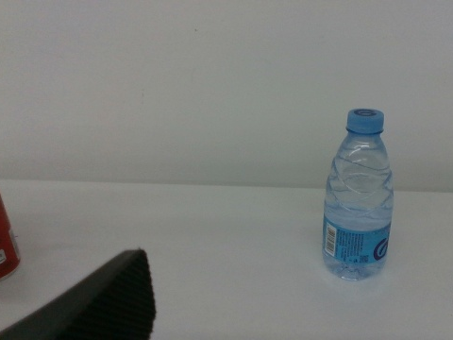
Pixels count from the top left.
What gripper opening do I need for the bottle at column 359, row 201?
(a) 29 mm
(b) 60 mm
(c) 123 mm
(b)

wondering how long the bottle at column 359, row 201 is
(a) 52 mm
(b) 92 mm
(c) 161 mm
(d) 282 mm
(c)

The bottle at column 359, row 201 is how far from the camera?
(a) 175 mm
(b) 370 mm
(b)

What's the length of the vector from the red soda can at column 4, row 255 to the bottle at column 359, row 201?
(a) 236 mm
(b) 343 mm
(c) 163 mm
(b)

